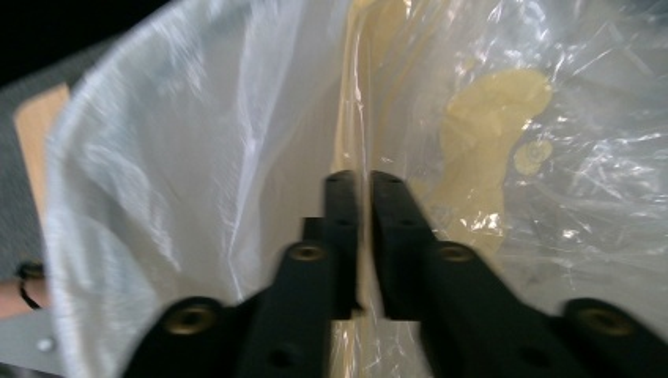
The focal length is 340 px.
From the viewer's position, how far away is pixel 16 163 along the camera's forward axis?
43.93 inches

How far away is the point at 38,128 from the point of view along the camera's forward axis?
40.4 centimetres

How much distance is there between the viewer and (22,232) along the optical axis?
1016mm

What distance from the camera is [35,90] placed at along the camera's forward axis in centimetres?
123.0

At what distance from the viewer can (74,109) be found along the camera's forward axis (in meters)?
0.097

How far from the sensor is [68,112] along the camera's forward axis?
0.097 metres

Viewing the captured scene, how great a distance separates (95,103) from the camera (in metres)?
0.101
